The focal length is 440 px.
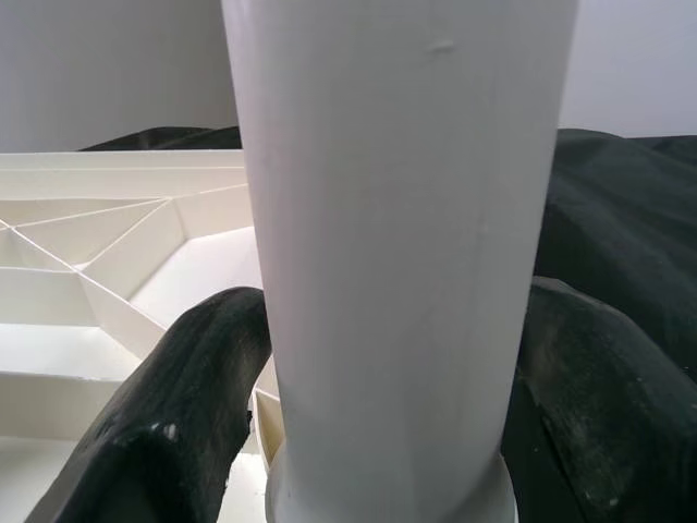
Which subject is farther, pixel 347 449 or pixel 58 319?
pixel 58 319

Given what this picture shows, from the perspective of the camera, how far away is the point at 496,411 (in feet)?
0.24

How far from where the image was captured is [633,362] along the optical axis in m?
0.06

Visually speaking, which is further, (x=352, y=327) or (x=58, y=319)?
(x=58, y=319)

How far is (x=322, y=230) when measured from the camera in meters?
0.06

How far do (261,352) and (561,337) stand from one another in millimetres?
52

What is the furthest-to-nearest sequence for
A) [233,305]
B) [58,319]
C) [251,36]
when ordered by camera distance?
[58,319] → [233,305] → [251,36]

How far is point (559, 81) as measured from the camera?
0.06m

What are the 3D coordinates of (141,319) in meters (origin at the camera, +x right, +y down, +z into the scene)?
(-0.104, 0.032, 0.220)

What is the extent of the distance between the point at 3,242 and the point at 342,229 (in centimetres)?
33.9

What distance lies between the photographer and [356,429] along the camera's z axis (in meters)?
0.07

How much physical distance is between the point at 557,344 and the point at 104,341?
10.13 inches

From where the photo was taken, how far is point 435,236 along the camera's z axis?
5.5 centimetres

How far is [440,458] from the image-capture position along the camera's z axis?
0.07 meters

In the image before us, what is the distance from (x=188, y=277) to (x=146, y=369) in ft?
0.74

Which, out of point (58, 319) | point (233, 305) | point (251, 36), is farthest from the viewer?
point (58, 319)

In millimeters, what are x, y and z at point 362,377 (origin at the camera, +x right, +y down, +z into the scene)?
(2, 17, 63)

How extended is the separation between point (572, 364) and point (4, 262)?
13.47 inches

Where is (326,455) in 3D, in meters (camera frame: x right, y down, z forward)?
(-0.004, 0.033, 0.072)

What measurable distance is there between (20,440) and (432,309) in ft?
0.73

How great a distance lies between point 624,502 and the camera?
5.9cm

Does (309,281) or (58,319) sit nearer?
(309,281)

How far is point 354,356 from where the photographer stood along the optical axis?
0.203 ft
